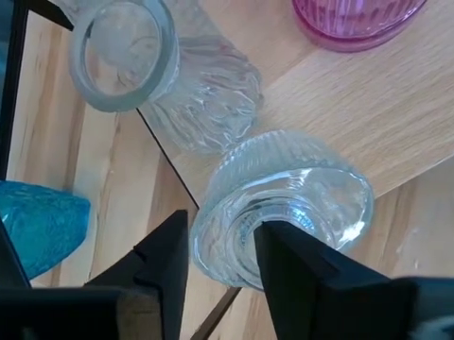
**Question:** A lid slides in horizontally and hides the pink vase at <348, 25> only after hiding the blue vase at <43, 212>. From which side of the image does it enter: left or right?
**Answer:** Left.

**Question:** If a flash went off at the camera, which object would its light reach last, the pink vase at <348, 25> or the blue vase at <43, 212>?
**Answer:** The blue vase.

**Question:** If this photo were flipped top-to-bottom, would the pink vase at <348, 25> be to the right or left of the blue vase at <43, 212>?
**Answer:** Right.

